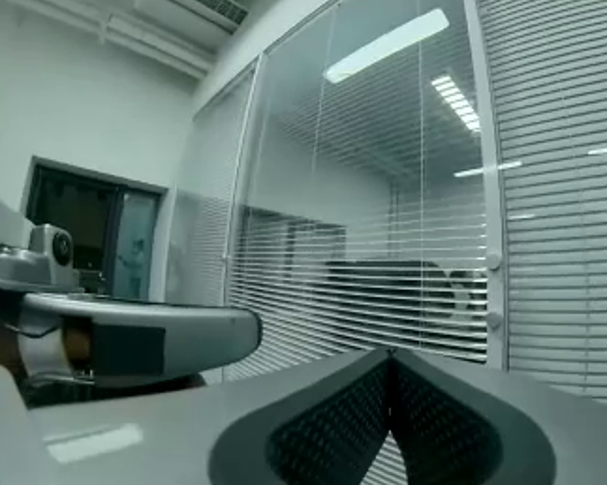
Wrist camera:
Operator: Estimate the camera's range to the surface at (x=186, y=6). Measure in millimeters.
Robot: The camera is 2384 millimeters from the surface at (x=186, y=6).
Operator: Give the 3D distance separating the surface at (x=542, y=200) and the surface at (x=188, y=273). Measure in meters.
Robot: approx 1.723 meters
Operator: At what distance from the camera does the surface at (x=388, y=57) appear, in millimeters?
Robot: Maybe 702 millimeters.
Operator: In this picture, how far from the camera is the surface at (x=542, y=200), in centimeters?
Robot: That's 37.3 centimeters.
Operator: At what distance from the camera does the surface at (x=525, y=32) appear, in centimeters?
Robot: About 39.0 centimeters.
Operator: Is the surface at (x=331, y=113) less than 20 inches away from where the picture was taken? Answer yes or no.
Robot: no
